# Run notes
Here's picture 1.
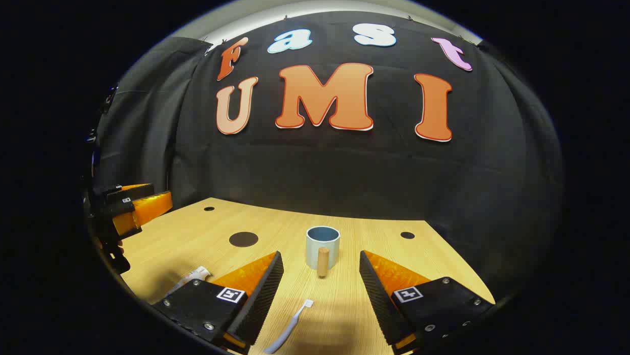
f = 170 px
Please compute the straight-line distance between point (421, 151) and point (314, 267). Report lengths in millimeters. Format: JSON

{"value_mm": 525}

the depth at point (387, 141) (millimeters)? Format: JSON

{"value_mm": 492}

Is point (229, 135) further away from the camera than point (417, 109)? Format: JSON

{"value": true}

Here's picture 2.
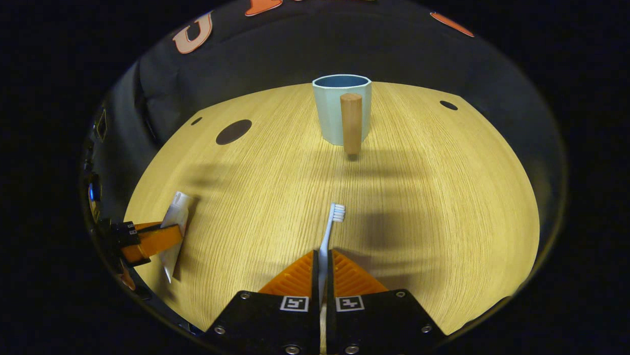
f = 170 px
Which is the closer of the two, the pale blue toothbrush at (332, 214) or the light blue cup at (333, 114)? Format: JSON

{"value": "pale blue toothbrush"}

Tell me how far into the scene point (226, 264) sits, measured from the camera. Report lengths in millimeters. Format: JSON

{"value_mm": 138}

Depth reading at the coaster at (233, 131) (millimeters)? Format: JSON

{"value_mm": 308}

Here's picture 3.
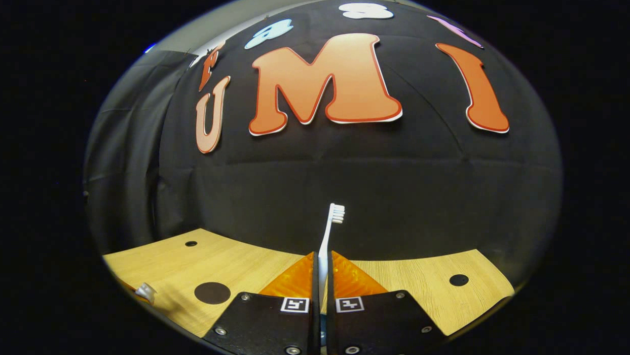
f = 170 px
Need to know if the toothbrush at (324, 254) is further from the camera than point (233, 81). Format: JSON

{"value": false}

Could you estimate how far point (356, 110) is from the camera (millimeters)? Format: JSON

{"value_mm": 277}

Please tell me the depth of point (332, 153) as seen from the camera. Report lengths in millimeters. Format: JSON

{"value_mm": 316}

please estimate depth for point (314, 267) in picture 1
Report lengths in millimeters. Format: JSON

{"value_mm": 295}

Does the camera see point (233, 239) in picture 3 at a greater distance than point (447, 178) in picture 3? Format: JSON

{"value": true}

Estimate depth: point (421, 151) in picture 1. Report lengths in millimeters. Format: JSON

{"value_mm": 471}

